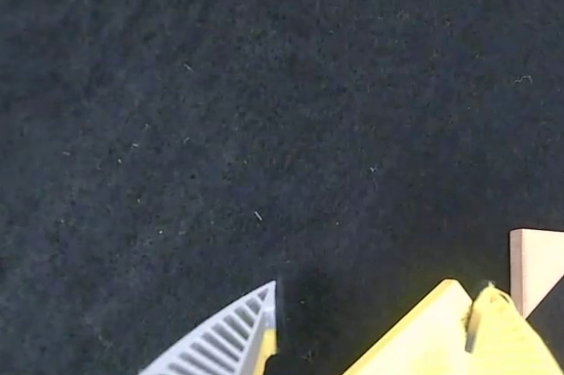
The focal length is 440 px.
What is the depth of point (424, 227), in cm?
16.5
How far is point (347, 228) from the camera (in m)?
0.158
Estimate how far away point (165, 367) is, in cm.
9.4
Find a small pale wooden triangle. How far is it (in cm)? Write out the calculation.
Position in the image: (543, 255)
Opposite edges: (510, 232), (562, 277)
Apparent size = √((562 - 510)² + (277 - 232)²) = 69 px
Actual size ≈ 2.7 cm
Distance = focal length · actual size / apparent size = 440 · 2.7 / 69 = 17.2 cm
